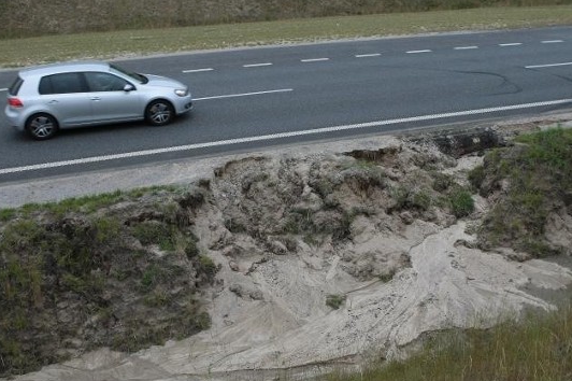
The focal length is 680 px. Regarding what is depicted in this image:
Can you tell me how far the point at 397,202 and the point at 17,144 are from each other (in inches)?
299

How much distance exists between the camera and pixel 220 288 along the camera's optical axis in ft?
33.8

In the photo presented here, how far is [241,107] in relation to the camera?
51.3 feet

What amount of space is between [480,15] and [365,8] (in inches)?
334

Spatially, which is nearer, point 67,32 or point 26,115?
point 26,115

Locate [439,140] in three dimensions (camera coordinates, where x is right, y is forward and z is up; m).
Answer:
(2.90, 12.87, 0.95)

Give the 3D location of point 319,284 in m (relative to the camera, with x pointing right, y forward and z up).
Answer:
(0.52, 10.44, -1.44)

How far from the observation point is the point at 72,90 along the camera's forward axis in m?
14.4

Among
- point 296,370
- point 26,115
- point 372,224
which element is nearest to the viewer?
point 296,370

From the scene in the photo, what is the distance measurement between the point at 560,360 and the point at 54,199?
7493mm

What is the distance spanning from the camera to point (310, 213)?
36.7 feet

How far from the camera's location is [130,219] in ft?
33.2

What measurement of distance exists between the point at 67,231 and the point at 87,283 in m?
0.80

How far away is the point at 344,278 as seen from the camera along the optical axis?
417 inches

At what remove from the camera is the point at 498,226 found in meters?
11.4

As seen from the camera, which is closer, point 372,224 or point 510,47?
point 372,224

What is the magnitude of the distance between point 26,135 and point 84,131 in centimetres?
117

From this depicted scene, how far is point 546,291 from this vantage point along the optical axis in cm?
1035

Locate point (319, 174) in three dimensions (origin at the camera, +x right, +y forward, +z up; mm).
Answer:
(572, 11505, 263)

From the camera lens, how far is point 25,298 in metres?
9.54

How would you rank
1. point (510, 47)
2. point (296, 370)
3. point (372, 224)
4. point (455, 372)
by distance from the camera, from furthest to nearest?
point (510, 47)
point (372, 224)
point (296, 370)
point (455, 372)

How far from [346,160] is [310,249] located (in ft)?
5.97

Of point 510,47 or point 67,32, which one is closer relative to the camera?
point 510,47
